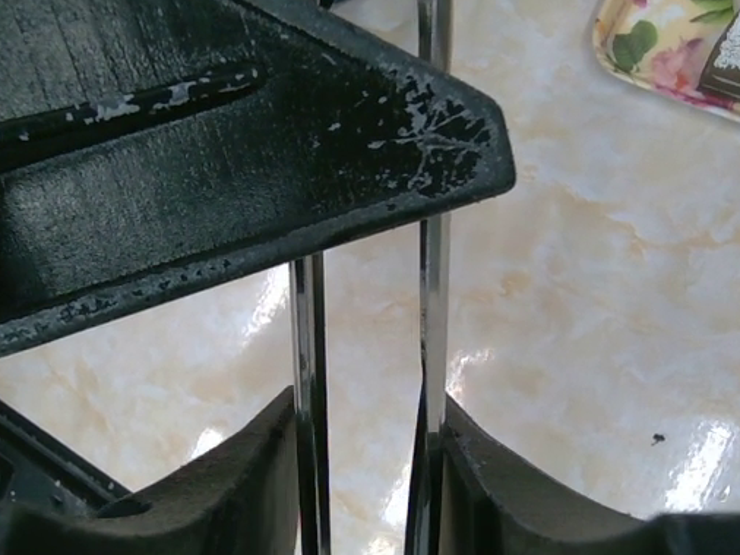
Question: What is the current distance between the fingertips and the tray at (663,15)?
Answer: I'd put it at 252 millimeters.

